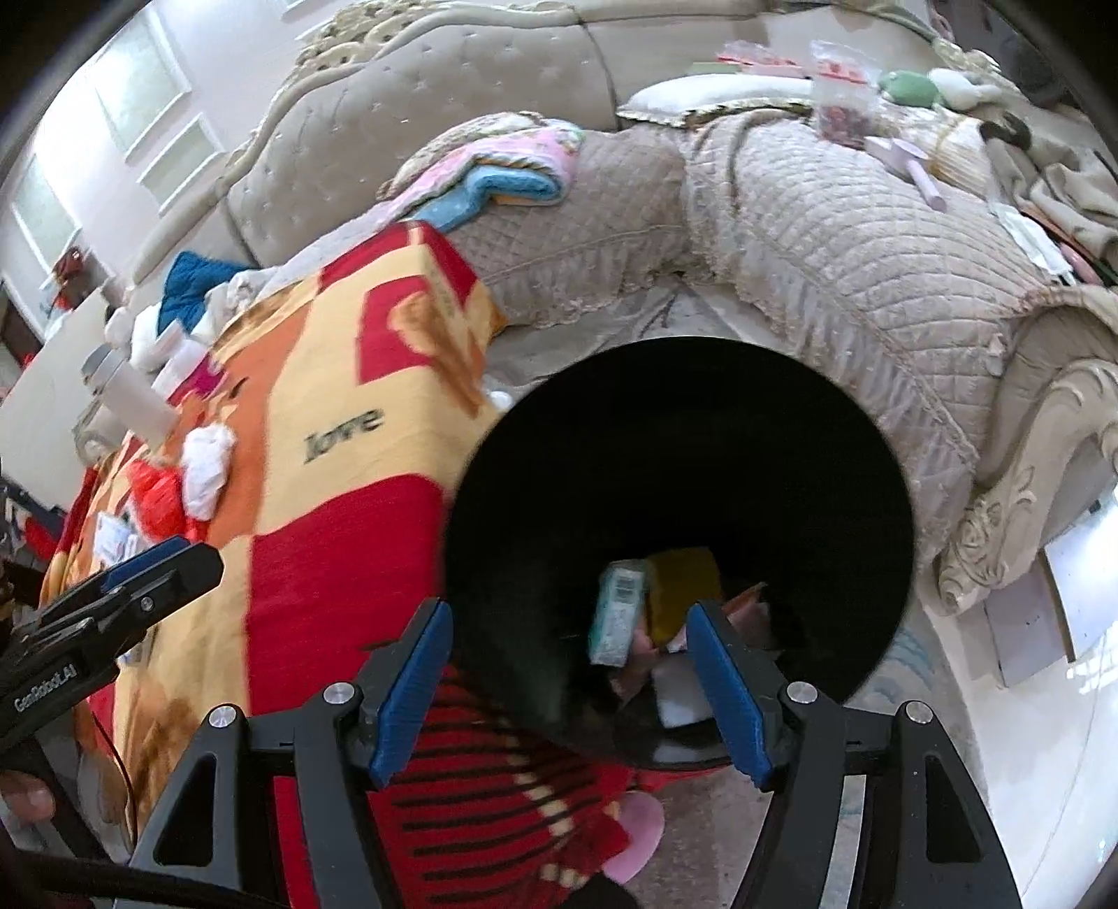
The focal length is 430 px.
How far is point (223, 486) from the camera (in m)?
0.239
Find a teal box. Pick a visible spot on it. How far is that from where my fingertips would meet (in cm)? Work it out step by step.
Where the fingertips would meet: at (565, 616), depth ≈ 12.9 cm
Teal box: at (615, 612), depth ≈ 30.5 cm
Ahead = object depth - fingertip depth = 30.5 - 12.9 = 17.6 cm
Right of the fingertips ≈ 3.8 cm
Down from the fingertips ≈ 4.8 cm
Straight-line distance = sqrt(ahead^2 + right^2 + down^2) = sqrt(17.6^2 + 3.8^2 + 4.8^2) = 18.6 cm
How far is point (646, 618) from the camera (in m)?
0.319
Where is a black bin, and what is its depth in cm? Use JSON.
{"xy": [803, 489], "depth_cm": 20.4}
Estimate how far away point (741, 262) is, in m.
0.778
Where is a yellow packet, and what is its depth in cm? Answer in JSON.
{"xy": [681, 584], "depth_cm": 32.9}
